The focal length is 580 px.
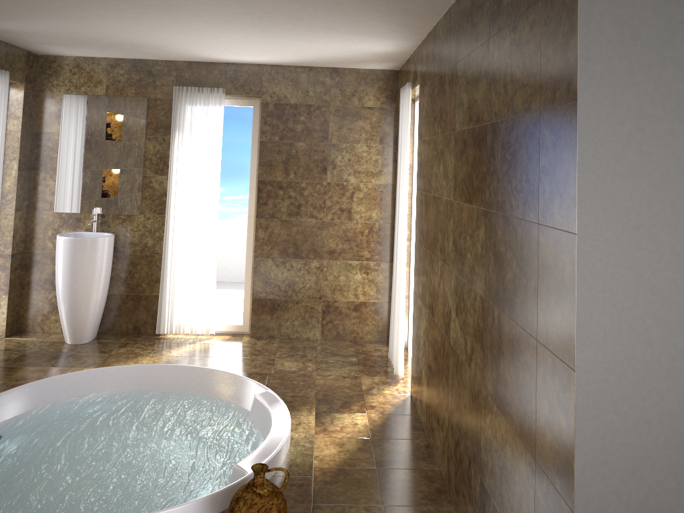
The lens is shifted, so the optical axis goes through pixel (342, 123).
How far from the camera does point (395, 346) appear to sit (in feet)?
14.8

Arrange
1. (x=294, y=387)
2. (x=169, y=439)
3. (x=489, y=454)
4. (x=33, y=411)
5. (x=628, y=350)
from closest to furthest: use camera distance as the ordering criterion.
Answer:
(x=628, y=350), (x=489, y=454), (x=169, y=439), (x=33, y=411), (x=294, y=387)

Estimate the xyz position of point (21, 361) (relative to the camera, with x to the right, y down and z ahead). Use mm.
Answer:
(-2448, 1815, 4403)

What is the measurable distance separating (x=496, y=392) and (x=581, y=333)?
0.78 meters

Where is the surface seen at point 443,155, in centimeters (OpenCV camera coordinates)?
(58, 18, 326)

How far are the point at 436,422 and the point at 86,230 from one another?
3564mm

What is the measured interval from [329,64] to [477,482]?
11.8 ft

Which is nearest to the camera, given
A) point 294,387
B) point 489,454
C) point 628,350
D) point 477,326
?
point 628,350

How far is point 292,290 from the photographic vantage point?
525cm

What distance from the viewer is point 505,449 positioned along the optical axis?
2028 mm

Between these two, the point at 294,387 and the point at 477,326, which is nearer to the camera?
the point at 477,326

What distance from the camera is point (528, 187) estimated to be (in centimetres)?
191

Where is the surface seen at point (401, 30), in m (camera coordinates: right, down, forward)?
(0.40, -0.62, 3.85)

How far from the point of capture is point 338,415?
3.68 meters

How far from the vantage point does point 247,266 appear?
536 cm

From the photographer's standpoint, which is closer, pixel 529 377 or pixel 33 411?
pixel 529 377

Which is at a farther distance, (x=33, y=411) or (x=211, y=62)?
(x=211, y=62)

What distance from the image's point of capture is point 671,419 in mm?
1516

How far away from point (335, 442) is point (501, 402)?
5.22ft

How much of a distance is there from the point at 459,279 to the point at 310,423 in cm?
129

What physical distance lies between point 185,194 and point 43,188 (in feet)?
4.23

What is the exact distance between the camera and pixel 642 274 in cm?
154

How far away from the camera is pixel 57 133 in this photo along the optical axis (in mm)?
5281
